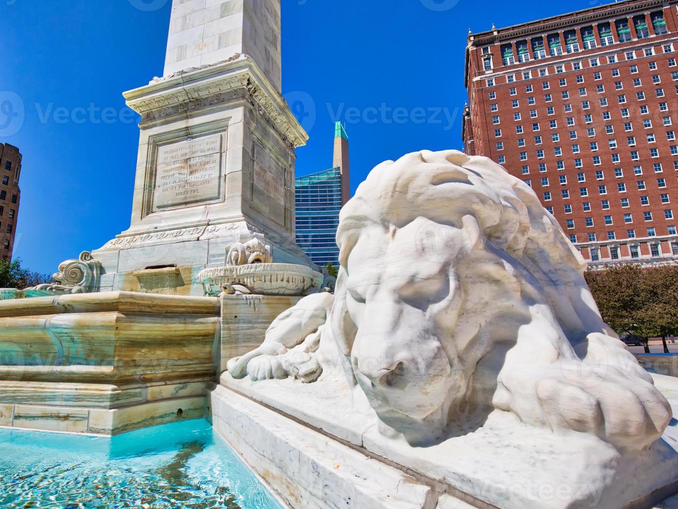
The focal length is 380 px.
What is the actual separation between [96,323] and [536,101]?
6401cm

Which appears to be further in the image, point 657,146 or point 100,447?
point 657,146

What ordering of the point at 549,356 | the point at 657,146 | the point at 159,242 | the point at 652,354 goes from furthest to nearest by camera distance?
the point at 657,146, the point at 159,242, the point at 652,354, the point at 549,356

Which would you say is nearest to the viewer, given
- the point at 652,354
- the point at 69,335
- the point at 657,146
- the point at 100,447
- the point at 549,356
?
the point at 549,356

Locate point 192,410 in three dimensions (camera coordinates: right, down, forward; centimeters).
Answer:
(-165, 175, 424)

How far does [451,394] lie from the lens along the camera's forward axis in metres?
1.55

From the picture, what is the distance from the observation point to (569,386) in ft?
4.18

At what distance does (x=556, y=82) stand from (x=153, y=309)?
65.4m

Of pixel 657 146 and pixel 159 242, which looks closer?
pixel 159 242

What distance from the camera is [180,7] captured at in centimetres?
901

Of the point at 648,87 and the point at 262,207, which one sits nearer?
the point at 262,207

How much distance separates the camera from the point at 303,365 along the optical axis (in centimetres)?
304

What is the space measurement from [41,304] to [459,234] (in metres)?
4.42

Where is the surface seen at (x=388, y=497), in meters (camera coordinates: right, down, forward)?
(0.17, 0.87, 1.37)

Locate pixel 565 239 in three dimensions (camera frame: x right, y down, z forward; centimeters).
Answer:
(137, -9, 234)

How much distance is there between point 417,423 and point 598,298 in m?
28.7

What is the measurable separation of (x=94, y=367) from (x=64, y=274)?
10.9ft

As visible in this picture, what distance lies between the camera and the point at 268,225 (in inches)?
301

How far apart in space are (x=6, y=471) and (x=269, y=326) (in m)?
2.33

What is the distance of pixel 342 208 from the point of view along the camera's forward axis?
181 centimetres

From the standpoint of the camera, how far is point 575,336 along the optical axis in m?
1.95

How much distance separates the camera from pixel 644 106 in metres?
51.4

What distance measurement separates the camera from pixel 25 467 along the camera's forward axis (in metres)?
2.70
